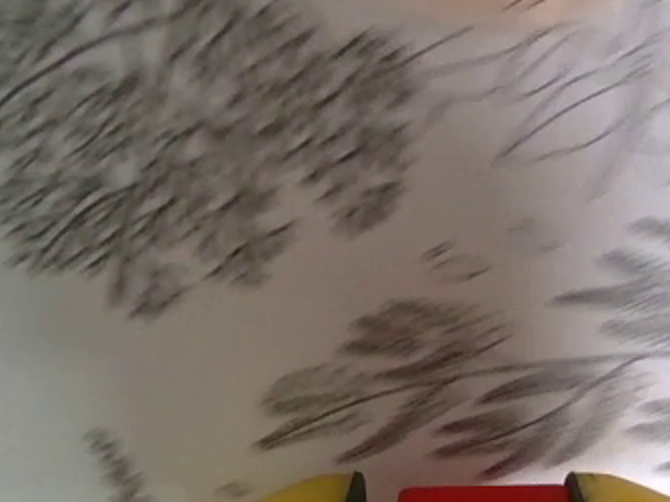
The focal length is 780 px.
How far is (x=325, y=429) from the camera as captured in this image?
3.92 inches

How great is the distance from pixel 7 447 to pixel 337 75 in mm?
59

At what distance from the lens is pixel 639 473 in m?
0.103

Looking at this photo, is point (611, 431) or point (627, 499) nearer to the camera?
point (627, 499)

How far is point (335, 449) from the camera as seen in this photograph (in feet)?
0.329

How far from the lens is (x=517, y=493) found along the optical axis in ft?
0.281

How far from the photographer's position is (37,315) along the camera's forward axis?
95 millimetres

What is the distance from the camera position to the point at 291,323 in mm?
96

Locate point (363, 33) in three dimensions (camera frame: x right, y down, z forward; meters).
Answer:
(0.003, -0.024, 0.087)

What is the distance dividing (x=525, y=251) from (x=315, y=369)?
0.097 ft

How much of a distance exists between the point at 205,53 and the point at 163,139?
0.011m

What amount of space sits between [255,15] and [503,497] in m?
0.060

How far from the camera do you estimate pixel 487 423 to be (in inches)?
3.94

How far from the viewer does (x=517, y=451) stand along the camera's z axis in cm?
10.1

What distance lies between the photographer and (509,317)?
0.096 metres

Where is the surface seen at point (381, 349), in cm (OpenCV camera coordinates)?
(0.6, 1.2, 9.7)

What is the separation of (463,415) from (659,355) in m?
0.027

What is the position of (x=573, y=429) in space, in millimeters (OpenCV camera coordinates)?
(32, 24, 101)
